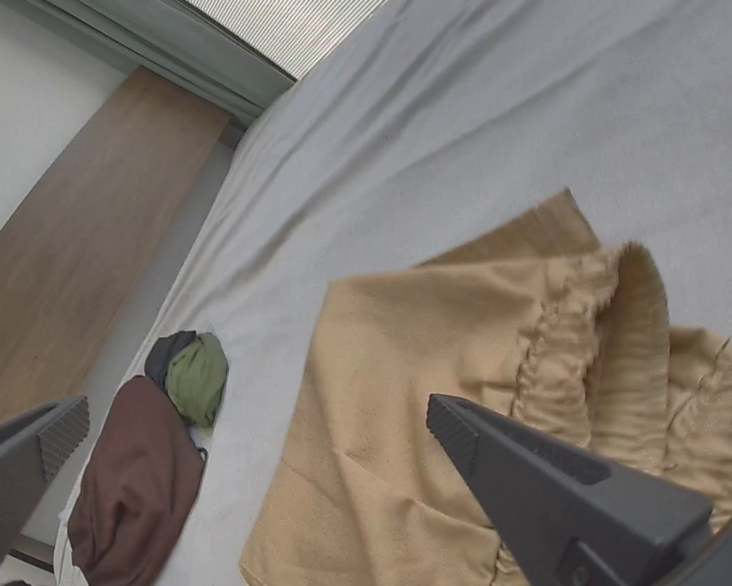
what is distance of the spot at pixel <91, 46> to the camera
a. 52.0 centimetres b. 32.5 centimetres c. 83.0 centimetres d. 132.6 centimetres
c. 83.0 centimetres
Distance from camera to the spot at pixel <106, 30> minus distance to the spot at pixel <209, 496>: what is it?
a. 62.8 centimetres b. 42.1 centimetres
b. 42.1 centimetres
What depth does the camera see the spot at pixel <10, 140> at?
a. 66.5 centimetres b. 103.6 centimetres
a. 66.5 centimetres
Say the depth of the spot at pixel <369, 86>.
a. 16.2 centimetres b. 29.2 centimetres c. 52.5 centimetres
c. 52.5 centimetres
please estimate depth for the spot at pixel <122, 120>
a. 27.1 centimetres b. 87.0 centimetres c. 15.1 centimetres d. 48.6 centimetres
b. 87.0 centimetres
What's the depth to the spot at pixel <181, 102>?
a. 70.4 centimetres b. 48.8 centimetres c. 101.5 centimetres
c. 101.5 centimetres
